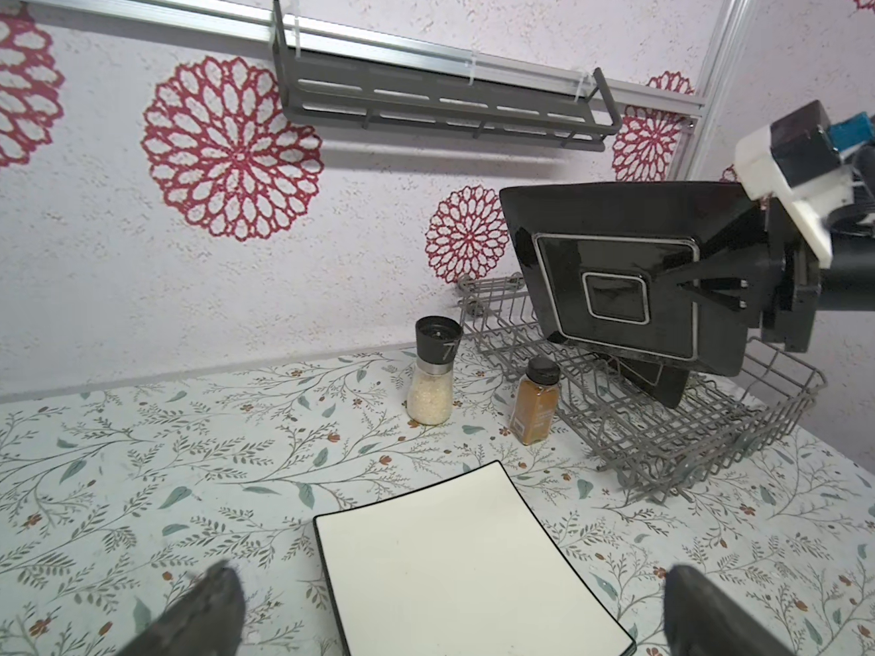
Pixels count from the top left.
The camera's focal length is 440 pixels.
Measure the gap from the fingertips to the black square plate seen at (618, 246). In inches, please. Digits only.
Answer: 13.4
